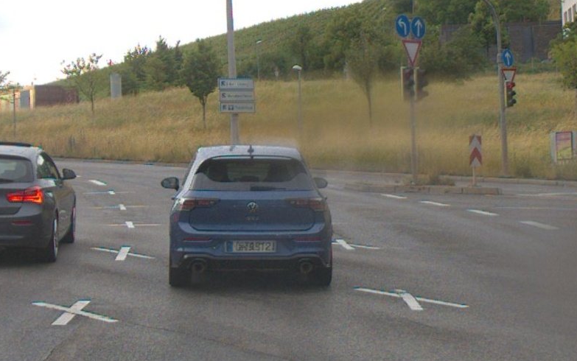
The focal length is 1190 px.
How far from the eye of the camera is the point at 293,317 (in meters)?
11.4

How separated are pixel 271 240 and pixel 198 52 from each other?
204 feet

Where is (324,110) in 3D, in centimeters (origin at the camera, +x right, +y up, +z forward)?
(229, 418, 7510)

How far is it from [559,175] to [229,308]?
28072 mm

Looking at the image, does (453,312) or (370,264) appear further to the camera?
(370,264)

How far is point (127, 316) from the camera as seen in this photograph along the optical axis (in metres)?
10.9

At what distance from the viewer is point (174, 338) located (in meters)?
9.53

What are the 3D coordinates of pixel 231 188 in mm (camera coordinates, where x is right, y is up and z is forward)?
(-573, -81, 11789)

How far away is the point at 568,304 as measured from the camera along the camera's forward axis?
1152 centimetres

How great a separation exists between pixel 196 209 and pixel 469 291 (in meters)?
2.99

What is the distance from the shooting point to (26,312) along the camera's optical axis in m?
10.9

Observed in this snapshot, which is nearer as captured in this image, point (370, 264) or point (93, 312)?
point (93, 312)

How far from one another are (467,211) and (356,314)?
12059mm

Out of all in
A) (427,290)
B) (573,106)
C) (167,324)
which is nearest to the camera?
(167,324)

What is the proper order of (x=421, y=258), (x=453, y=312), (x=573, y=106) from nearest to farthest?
(x=453, y=312) → (x=421, y=258) → (x=573, y=106)

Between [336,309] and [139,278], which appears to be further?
[139,278]

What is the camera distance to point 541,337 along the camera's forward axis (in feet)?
32.2

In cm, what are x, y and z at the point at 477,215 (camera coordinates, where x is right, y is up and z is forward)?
(343, -60, 2164)

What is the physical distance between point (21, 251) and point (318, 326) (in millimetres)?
5164

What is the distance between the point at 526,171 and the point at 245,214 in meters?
29.5

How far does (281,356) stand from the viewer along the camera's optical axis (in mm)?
8778

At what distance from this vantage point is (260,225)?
11.8m

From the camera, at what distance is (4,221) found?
1381 centimetres
